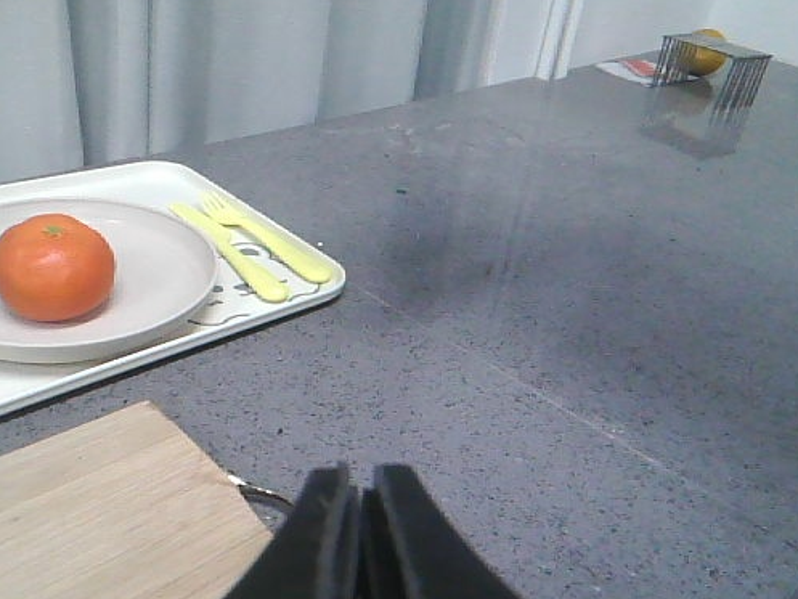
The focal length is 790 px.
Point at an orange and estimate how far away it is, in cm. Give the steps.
Pixel: (53, 265)
Endpoints: (53, 214), (53, 320)
Span in pixels = 320 - 214 = 106 px
Actual span ≈ 6.6 cm
Depth = focal length · actual span / span in pixels = 790 · 6.6 / 106 = 49.2 cm
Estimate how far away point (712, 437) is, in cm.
48.7
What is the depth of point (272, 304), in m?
0.55
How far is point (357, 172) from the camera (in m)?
0.79
